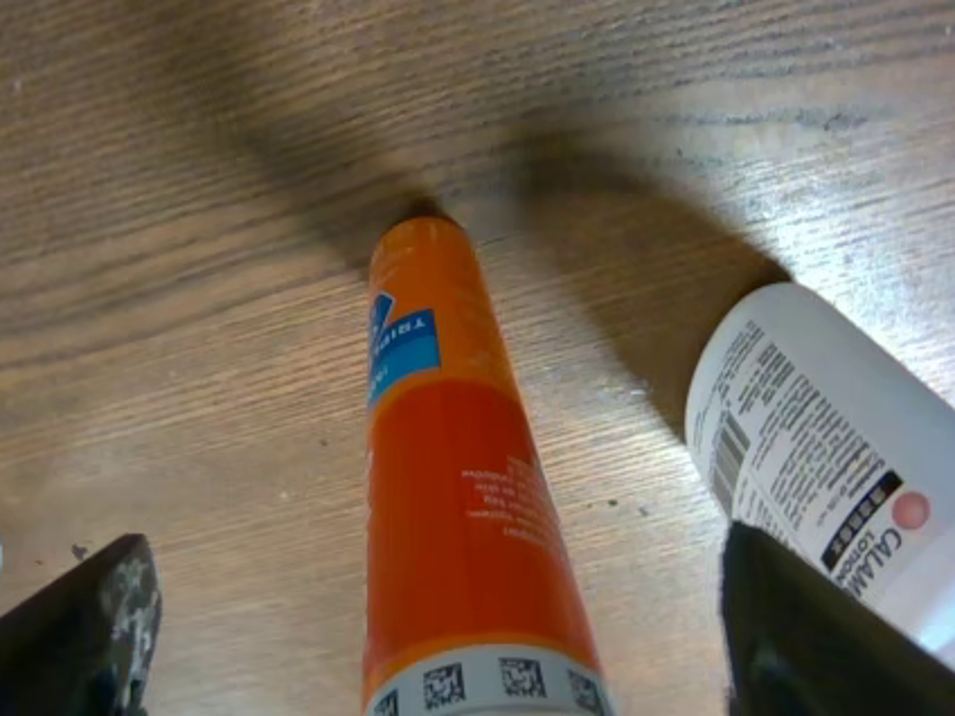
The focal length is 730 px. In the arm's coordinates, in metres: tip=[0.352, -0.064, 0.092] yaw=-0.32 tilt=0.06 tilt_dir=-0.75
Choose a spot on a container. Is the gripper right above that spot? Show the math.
Container: at (845, 460)
Spot straight below the gripper: (391, 267)
Offset right in the image ~ 0.088 m
Offset up in the image ~ -0.016 m
Image right, in the arm's axes = (cos(yaw), sin(yaw)) = (cos(-0.32), sin(-0.32)) = (0.949, -0.315)
Image up, in the arm's axes = (-sin(yaw), cos(yaw)) = (0.315, 0.949)
Move = offset right * image right + offset up * image up = 0.088 * (0.949, -0.315) + (-0.016) * (0.315, 0.949) = (0.078, -0.043) m
Target = tip + move = (0.352, -0.064) + (0.078, -0.043) = (0.430, -0.107) m
Distance to move = sqrt(0.078**2 + (-0.043)**2) = 0.089 m
Lined up (within 0.02 m)? 0.089 >= 0.02, so no
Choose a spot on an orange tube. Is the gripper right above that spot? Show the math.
Orange tube: at (478, 636)
Spot straight below the gripper: (391, 267)
Offset right in the image ~ 0.007 m
Offset up in the image ~ 0.012 m (measured in the arm's xy plane; from this camera angle, the point appears below the landing spot)
Image right, in the arm's axes = (cos(yaw), sin(yaw)) = (cos(-0.32), sin(-0.32)) = (0.949, -0.315)
Image up, in the arm's axes = (-sin(yaw), cos(yaw)) = (0.315, 0.949)
Move = offset right * image right + offset up * image up = 0.007 * (0.949, -0.315) + 0.012 * (0.315, 0.949) = (0.010, 0.009) m
Target = tip + move = (0.352, -0.064) + (0.010, 0.009) = (0.362, -0.055) m
Distance to move = sqrt(0.010**2 + 0.009**2) = 0.013 m
Lined up (within 0.02 m)? 0.013 < 0.02, so yes
